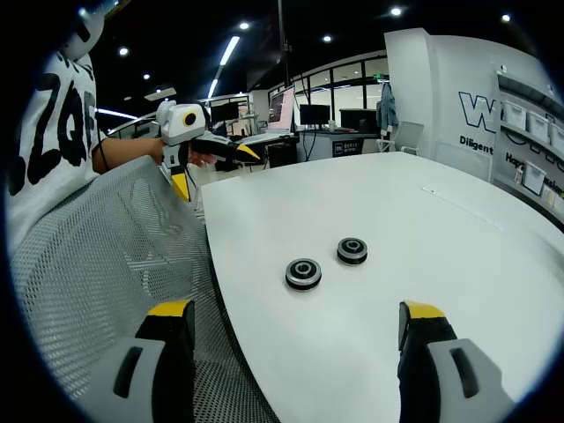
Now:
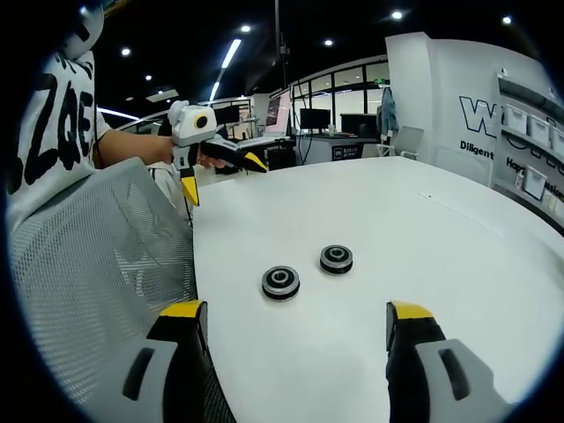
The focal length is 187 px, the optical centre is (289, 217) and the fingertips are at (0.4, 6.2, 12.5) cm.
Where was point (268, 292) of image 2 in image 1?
[292, 282]
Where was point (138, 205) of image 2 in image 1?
[144, 205]
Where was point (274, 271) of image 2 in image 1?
[297, 263]
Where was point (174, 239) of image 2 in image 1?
[182, 237]
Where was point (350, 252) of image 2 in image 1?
[364, 244]
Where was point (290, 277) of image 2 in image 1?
[312, 268]
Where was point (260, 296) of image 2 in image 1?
[283, 287]
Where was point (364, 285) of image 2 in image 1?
[379, 276]
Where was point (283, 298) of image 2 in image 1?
[306, 289]
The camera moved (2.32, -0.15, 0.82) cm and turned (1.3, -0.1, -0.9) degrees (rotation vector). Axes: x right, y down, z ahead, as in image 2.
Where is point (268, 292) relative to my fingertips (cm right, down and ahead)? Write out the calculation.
In image 1: (292, 282)
Lens distortion: too large to triangulate
Estimated depth ≈ 19.0 cm
Right of the camera ≈ -2.3 cm
Down from the camera ≈ 8.1 cm
From the fingertips = (right, down, depth) − fingertips = (-2.3, 8.1, 19.0) − (0.4, 6.2, 12.5) = (-2.7, 1.9, 6.5) cm
Between the fingers? no
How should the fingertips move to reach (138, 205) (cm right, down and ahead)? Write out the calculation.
In image 1: (144, 205)
Lens distortion: too large to triangulate
Estimated depth ≈ 20.7 cm
Right of the camera ≈ -22.0 cm
Down from the camera ≈ -1.7 cm
From the fingertips = (right, down, depth) − fingertips = (-22.0, -1.7, 20.7) − (0.4, 6.2, 12.5) = (-22.4, -7.9, 8.2) cm
Between the fingers? no
